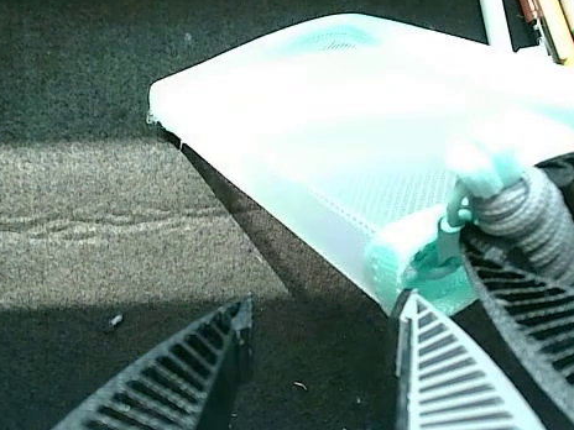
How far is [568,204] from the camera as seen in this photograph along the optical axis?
14.6cm

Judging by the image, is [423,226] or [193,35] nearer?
[423,226]

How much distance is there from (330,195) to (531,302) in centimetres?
9.9

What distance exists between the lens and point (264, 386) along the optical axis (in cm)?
29.7

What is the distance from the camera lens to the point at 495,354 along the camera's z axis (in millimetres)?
297

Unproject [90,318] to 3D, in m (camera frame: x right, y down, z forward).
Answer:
(-0.105, 0.056, 0.304)

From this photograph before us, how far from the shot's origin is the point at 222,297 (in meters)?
0.307

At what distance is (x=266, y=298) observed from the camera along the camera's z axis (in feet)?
1.006

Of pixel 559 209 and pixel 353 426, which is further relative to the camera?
pixel 353 426

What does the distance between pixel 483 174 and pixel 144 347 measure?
223 mm

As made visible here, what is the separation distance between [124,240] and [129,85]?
92 millimetres

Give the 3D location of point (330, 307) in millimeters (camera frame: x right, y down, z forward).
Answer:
(24, 51, 305)

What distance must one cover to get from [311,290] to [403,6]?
0.182 metres

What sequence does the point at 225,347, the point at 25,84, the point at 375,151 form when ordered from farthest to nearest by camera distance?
the point at 25,84
the point at 375,151
the point at 225,347

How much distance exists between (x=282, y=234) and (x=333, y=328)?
0.195 ft

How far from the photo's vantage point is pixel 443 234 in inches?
6.07

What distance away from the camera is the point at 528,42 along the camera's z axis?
339 millimetres

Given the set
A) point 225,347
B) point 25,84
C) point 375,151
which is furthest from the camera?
point 25,84

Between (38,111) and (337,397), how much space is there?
23.3 cm

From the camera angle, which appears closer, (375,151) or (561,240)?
(561,240)

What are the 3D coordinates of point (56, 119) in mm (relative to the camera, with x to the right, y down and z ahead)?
(-132, -55, 330)

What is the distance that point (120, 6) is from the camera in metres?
0.345

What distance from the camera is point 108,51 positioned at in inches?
13.35
